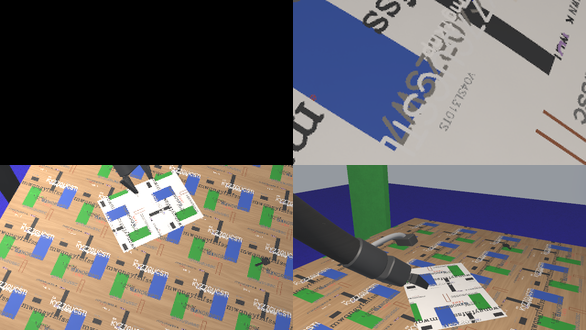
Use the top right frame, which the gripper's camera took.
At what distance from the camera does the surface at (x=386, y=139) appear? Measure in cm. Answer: I'd estimate 13.1 centimeters.
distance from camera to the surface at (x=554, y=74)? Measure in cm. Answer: About 16.8 centimeters from the camera.
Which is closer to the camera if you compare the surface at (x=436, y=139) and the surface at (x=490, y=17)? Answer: The surface at (x=436, y=139), by the look of it.
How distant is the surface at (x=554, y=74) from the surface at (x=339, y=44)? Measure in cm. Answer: My estimate is 9.7 centimeters.
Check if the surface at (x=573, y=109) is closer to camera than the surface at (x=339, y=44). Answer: No
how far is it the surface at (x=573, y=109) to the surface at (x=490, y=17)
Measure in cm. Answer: The distance is about 5.7 centimeters.
